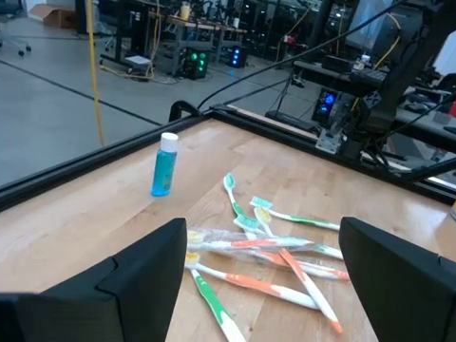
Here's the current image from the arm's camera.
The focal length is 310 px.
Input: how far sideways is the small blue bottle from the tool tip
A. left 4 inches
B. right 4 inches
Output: A.
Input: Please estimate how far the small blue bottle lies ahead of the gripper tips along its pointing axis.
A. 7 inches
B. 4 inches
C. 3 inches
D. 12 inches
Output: D.
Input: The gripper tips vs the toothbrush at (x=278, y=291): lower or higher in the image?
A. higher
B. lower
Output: A.
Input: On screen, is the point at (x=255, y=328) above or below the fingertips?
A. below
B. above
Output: A.
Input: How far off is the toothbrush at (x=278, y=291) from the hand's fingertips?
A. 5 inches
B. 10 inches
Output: B.
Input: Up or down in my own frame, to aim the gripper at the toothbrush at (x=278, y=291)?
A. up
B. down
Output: B.
